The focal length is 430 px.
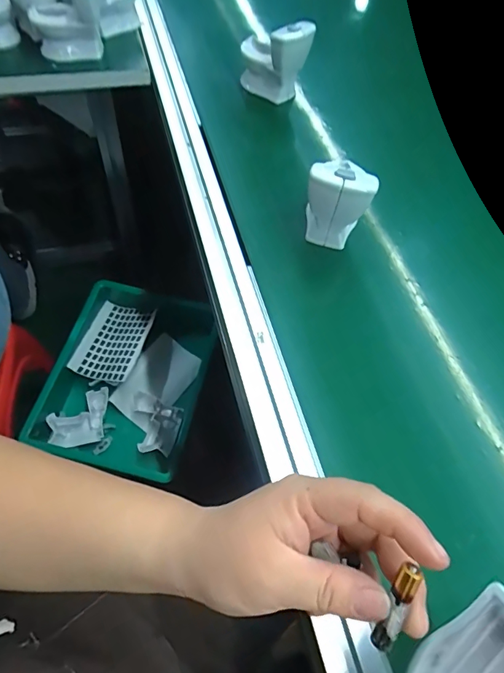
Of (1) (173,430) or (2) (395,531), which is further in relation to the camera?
(1) (173,430)

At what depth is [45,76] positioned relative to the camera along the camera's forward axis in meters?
0.60

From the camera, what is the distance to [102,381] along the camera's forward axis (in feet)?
2.63

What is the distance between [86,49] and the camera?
0.60m

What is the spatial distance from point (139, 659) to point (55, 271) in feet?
3.93

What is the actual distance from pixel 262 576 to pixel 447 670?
0.378 feet

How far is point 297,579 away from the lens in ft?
0.68

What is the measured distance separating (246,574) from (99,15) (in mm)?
700

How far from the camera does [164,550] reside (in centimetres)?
23.8

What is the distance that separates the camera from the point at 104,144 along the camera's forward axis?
895 millimetres

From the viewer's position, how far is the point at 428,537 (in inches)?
7.57

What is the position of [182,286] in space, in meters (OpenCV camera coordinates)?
(-0.240, -0.172, 1.486)

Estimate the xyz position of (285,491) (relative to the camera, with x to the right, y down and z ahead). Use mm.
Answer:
(18, 82, 227)

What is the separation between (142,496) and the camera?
271 mm

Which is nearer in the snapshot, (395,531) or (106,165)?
(395,531)

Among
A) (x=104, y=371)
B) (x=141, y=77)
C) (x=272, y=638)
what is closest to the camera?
(x=272, y=638)

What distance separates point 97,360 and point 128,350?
60 millimetres

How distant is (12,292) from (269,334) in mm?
946

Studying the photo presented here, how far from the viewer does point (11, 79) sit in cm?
58.5

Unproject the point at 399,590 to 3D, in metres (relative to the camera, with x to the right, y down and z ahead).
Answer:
(0.067, 0.115, 0.196)

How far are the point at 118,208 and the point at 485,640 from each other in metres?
1.16

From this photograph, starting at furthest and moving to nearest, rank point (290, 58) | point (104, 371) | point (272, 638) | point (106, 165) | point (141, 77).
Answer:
point (106, 165) → point (104, 371) → point (141, 77) → point (290, 58) → point (272, 638)

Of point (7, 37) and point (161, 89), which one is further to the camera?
point (161, 89)
